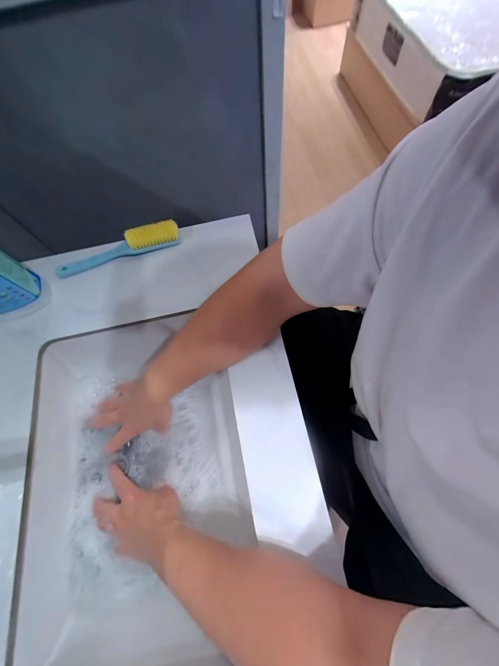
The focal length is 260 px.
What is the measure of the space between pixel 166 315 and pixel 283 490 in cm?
31.0

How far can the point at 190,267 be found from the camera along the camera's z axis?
1.548ft

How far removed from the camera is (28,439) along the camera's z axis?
1.252ft

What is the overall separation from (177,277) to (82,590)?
479mm

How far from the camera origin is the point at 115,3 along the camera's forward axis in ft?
1.08

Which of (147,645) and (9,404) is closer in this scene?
(147,645)

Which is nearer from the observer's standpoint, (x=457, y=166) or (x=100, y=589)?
(x=457, y=166)

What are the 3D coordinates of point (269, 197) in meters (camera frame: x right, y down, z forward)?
(0.049, -0.336, 0.658)

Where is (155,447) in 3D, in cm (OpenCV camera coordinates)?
(-15.9, 19.5, 44.9)

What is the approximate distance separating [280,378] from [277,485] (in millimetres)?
139

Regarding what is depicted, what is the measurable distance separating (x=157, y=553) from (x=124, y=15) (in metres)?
0.69

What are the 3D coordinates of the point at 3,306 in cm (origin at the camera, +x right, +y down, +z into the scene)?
(-39.1, -4.2, 42.1)

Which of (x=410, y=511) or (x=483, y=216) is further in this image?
(x=410, y=511)

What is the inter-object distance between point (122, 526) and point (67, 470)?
13.2 cm

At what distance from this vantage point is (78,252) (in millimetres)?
492

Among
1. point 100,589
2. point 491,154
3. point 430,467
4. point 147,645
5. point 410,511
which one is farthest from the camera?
point 100,589

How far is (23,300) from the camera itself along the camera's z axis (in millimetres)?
429

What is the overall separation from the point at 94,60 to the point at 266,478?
2.236ft

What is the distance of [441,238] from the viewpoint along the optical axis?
199 mm

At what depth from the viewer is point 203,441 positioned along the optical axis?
1.484 ft

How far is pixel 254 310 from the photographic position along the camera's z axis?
0.33m

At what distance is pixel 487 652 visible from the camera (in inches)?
6.48

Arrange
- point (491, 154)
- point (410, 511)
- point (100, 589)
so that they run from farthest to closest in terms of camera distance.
point (100, 589)
point (410, 511)
point (491, 154)
